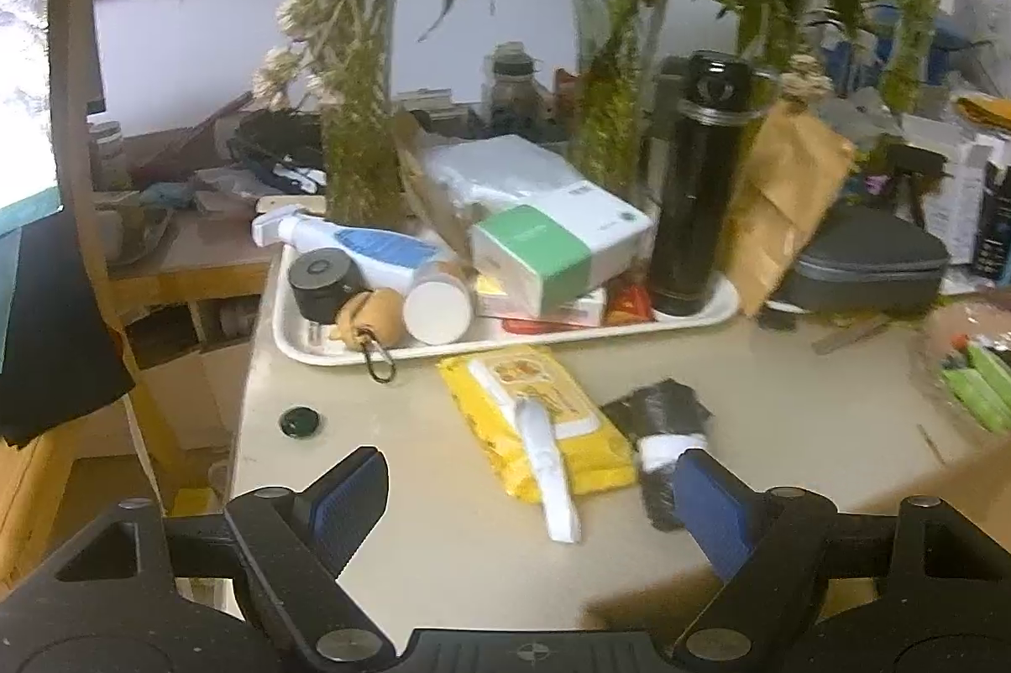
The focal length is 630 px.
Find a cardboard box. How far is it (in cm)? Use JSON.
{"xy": [563, 244], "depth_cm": 50.0}
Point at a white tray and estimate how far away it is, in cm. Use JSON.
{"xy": [301, 338], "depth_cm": 50.2}
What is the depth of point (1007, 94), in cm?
109.6
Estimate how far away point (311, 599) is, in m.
0.068
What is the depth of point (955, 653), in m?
0.050
